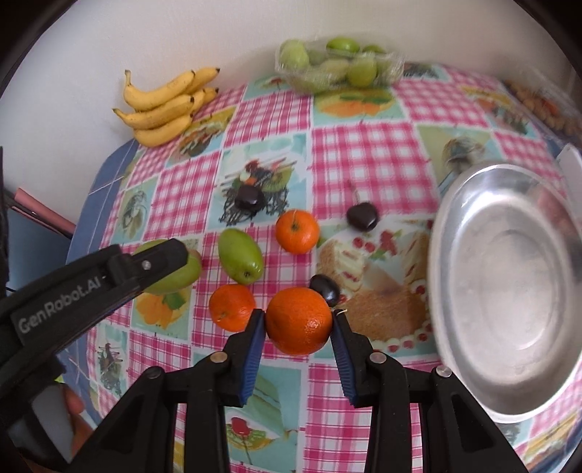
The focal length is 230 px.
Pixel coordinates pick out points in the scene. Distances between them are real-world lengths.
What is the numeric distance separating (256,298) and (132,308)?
19.6 cm

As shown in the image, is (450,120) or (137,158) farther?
(137,158)

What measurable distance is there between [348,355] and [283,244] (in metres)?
0.115

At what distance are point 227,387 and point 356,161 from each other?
8.70 inches

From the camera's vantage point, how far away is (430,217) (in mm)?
174

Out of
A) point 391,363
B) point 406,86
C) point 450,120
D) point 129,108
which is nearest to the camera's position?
point 391,363

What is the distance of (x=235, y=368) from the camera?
0.070m

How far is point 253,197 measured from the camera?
0.217 metres

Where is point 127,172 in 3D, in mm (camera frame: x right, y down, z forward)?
(-362, -151, 390)

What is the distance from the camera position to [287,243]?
179 millimetres

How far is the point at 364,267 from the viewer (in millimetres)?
177

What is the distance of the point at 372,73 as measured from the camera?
233mm

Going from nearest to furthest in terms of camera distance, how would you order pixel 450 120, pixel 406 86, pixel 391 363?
pixel 391 363 → pixel 450 120 → pixel 406 86

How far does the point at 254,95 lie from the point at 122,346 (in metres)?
0.452

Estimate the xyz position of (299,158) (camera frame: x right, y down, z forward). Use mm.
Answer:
(9, -87, 241)

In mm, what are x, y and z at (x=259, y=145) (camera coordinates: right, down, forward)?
(-41, -116, 268)

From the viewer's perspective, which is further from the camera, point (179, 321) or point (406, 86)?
point (406, 86)

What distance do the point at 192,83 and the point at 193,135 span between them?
4.60 inches

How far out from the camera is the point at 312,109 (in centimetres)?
26.8

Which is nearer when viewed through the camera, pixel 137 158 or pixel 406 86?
pixel 406 86

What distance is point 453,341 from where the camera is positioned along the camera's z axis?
123mm

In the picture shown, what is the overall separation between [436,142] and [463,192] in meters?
0.090

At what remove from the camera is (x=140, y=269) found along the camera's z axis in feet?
0.287
